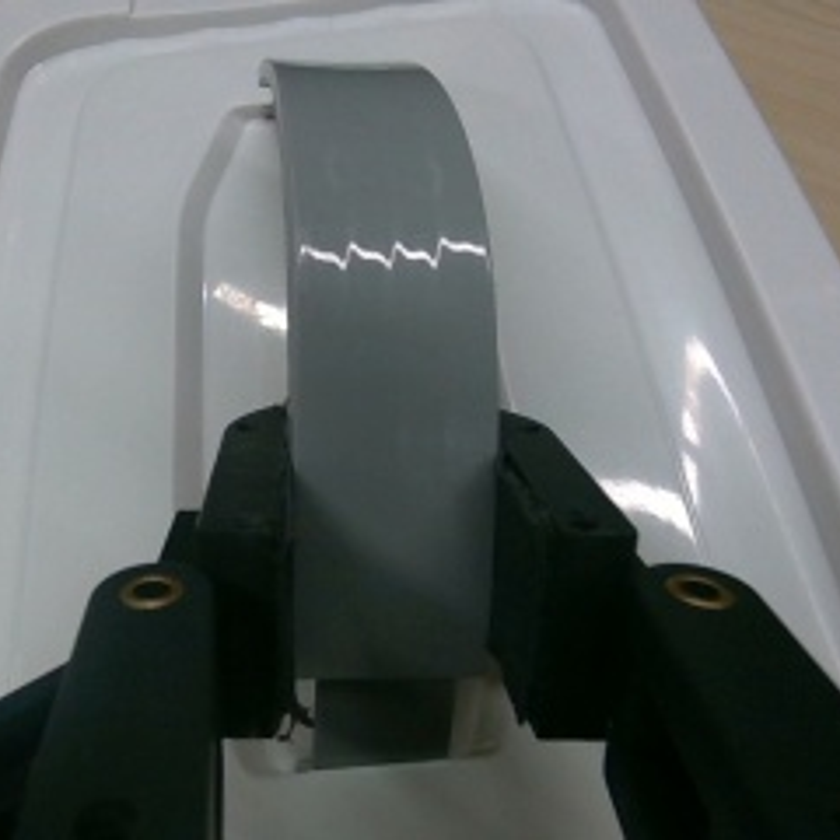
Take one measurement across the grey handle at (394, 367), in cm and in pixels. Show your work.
Physical span: about 2.5 cm
Opposite edges: (288, 372), (498, 364)
Span in the image = sqrt((498 - 288)^2 + (372 - 364)^2) = 210 px
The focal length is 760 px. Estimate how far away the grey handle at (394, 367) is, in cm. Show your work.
Depth = focal length * physical span / span in the image = 760 * 2.5 / 210 = 9.0 cm
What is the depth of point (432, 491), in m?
0.09
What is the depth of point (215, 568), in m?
0.07
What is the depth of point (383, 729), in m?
0.10
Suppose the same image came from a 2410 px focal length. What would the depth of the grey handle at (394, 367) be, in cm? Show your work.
Depth = focal length * physical span / span in the image = 2410 * 2.5 / 210 = 28.7 cm
